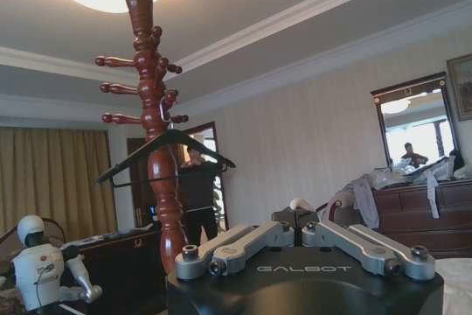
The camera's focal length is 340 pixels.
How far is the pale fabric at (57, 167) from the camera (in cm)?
476.7
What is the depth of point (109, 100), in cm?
456.3
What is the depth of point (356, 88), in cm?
383.2
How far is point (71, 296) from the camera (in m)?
2.496
